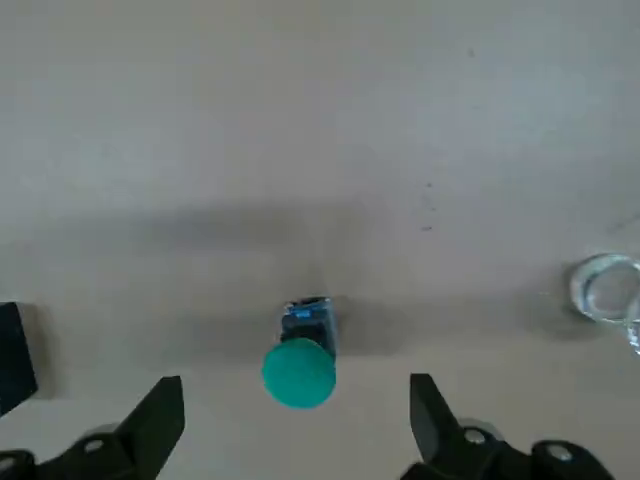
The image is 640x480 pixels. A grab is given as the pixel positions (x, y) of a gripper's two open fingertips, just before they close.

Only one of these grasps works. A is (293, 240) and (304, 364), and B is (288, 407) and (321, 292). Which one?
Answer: B

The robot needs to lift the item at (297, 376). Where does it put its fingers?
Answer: [[256, 335], [355, 366]]

